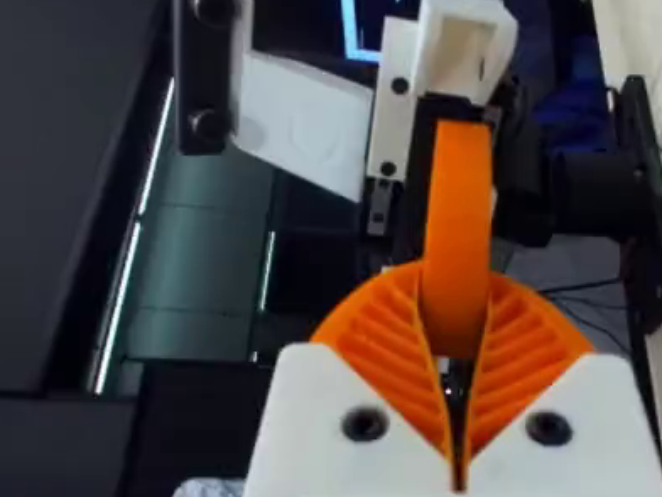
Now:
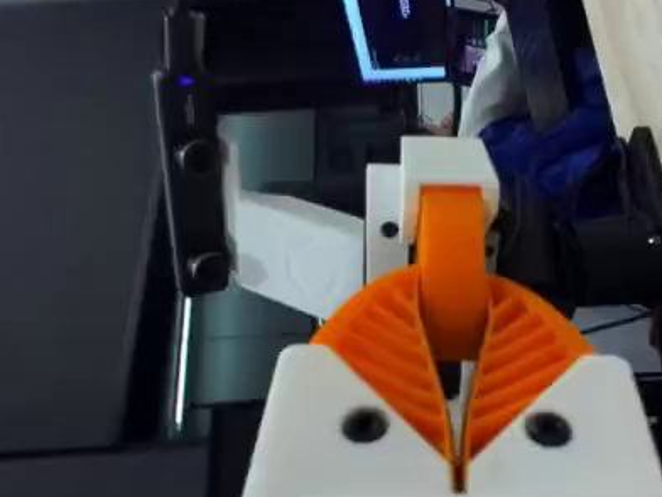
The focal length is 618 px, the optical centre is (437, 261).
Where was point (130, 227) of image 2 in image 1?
[83, 173]
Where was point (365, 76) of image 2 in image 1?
[349, 55]
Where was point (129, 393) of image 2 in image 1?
[58, 341]
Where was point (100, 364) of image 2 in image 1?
[31, 308]
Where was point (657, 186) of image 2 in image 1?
[644, 128]
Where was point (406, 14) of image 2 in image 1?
out of view
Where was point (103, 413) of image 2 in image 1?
[28, 358]
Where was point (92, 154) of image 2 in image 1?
[51, 93]
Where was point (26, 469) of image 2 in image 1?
out of view
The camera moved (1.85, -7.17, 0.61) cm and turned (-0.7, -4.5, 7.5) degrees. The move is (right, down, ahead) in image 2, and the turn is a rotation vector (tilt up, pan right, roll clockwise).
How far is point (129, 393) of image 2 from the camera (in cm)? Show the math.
Same point in image 1: (58, 341)
Lens distortion: small
Without the rotation = (58, 341) rotated by (0.7, 4.5, -7.5) degrees = (135, 374)
Shift in y = 374 − 393 = -19 px
Pixels from centre = 374 − 261 = 113 px
Depth = (focal length × move down − pixels from centre × move ahead) ÷ shift = (618 × (-7.17) − 113 × 0.61) ÷ (-19) = (-4431.06 − 68.93) ÷ (-19) = -4499.99 ÷ (-19) = 236.8 cm
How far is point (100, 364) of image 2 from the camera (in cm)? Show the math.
Same point in image 1: (31, 308)
Lens distortion: small
Without the rotation = (31, 308) rotated by (0.7, 4.5, -7.5) degrees = (106, 345)
Shift in y = 345 − 364 = -19 px
Pixels from centre = 345 − 261 = 84 px
Depth = (focal length × move down − pixels from centre × move ahead) ÷ shift = (618 × (-7.17) − 84 × 0.61) ÷ (-19) = (-4431.06 − 51.24) ÷ (-19) = -4482.3 ÷ (-19) = 235.9 cm
